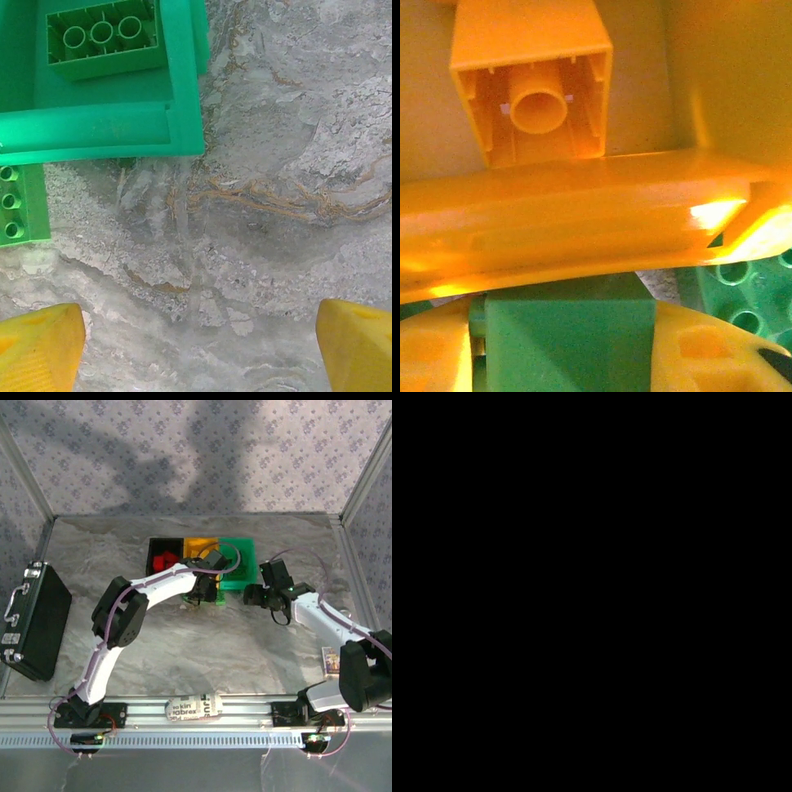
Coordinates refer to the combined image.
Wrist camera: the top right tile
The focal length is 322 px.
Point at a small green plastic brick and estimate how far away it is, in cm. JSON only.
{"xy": [570, 318], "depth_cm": 7.3}
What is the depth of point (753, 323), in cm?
8.4
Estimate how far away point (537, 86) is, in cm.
6.8
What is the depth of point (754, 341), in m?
0.065
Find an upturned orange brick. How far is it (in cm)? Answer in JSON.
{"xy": [533, 90], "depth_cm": 6.8}
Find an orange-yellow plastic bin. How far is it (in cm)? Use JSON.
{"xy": [533, 221], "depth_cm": 5.4}
